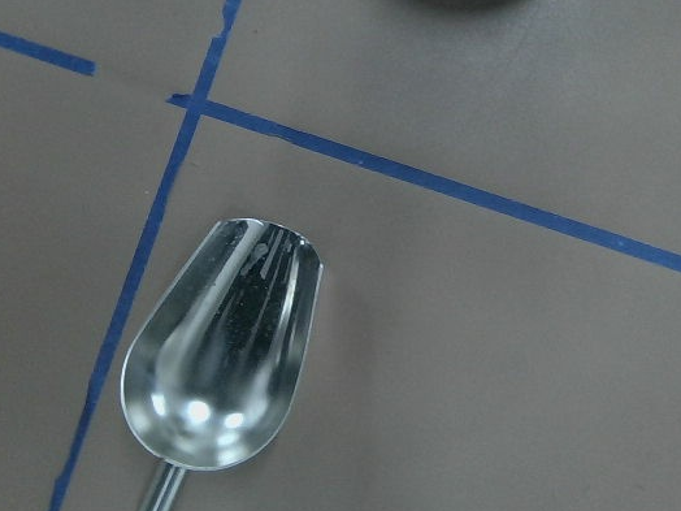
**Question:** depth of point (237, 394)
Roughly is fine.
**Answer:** 36 cm.

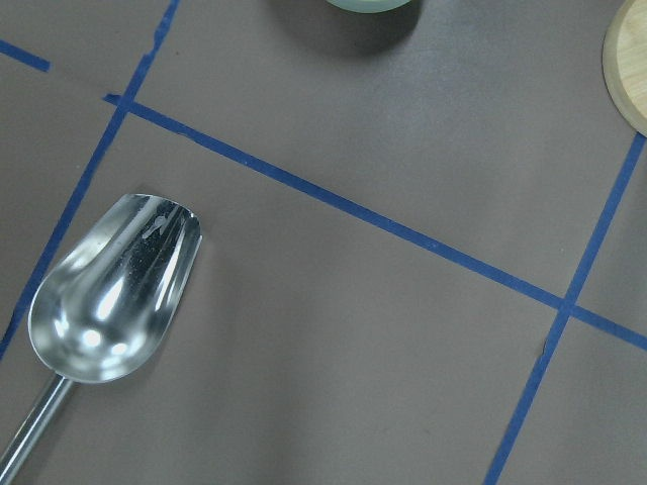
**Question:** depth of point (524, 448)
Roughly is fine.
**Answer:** 38 cm.

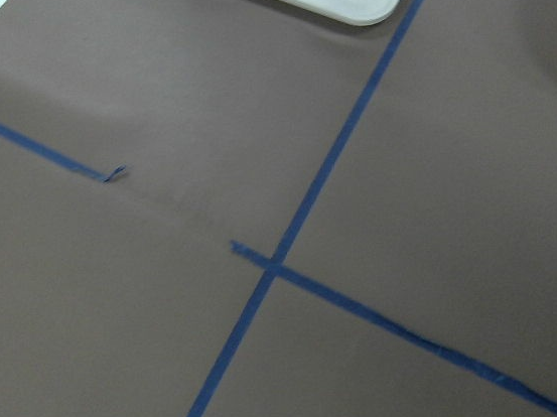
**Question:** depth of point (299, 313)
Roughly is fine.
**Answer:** 35 cm.

